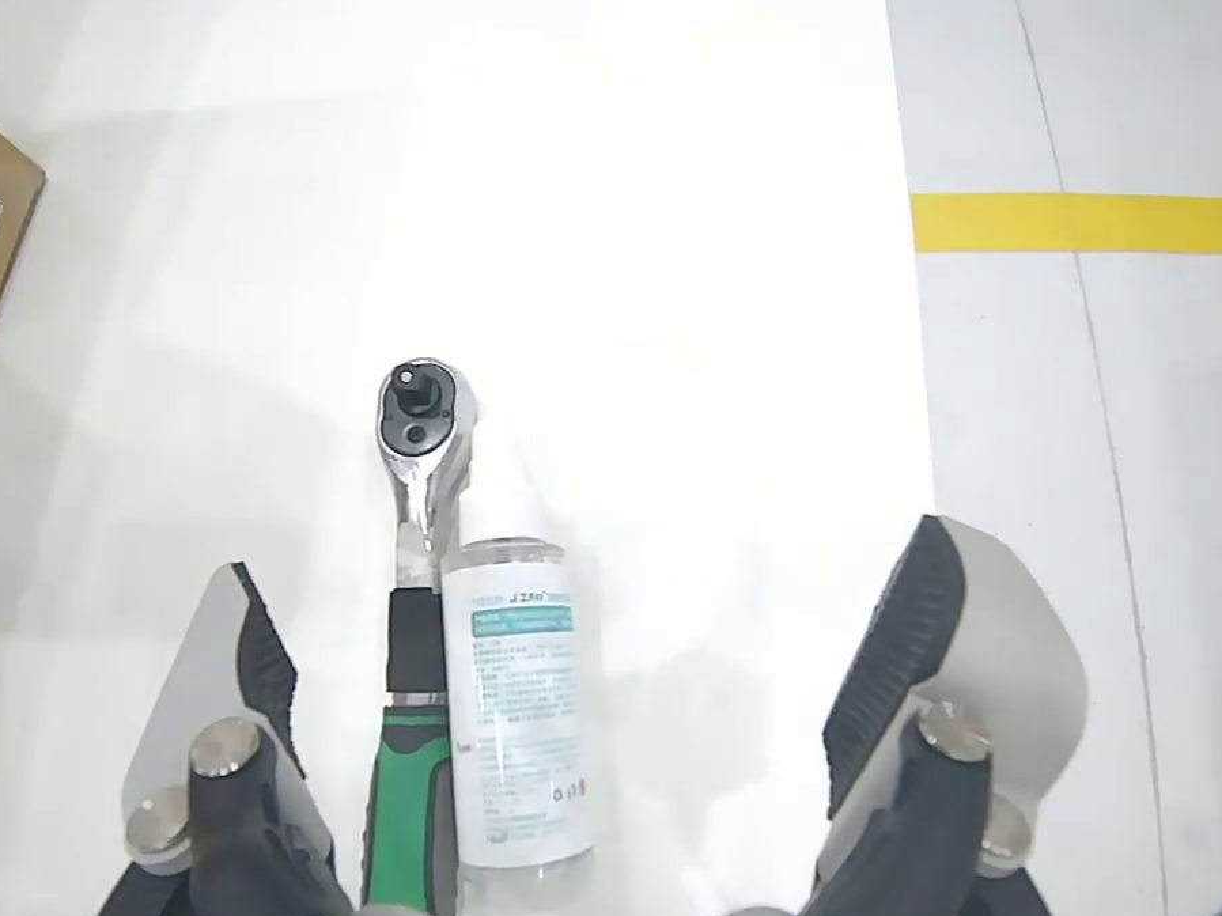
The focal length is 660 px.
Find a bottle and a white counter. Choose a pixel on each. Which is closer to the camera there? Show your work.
Bottle: at (518, 708), depth ≈ 18.6 cm
White counter: at (640, 120), depth ≈ 26.8 cm
Depths: 18.6 < 26.8
Closer: bottle
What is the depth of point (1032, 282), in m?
0.951
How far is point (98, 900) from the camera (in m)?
0.215
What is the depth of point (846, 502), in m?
0.229
